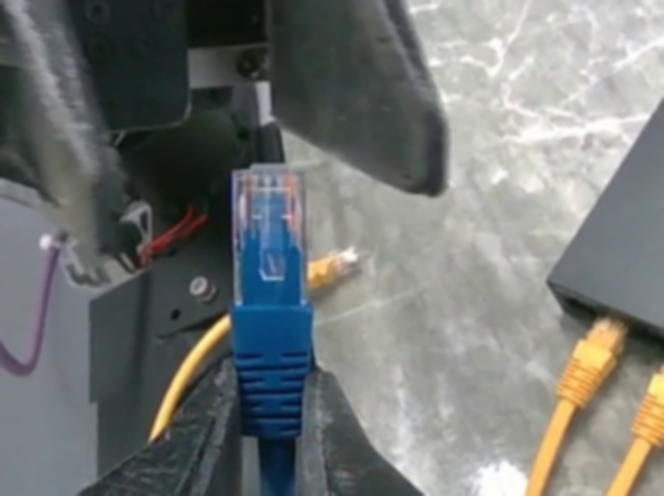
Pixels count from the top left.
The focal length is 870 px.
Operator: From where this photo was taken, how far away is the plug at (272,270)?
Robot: 0.134 m
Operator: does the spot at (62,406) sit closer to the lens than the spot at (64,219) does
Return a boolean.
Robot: false
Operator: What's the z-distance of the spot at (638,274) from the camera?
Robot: 0.312 m
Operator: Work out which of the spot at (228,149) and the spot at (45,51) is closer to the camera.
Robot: the spot at (45,51)
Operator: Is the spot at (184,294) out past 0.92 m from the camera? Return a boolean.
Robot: false
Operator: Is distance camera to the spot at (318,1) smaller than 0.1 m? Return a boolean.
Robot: false
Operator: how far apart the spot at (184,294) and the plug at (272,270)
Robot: 0.312 m
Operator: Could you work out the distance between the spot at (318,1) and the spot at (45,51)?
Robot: 0.059 m
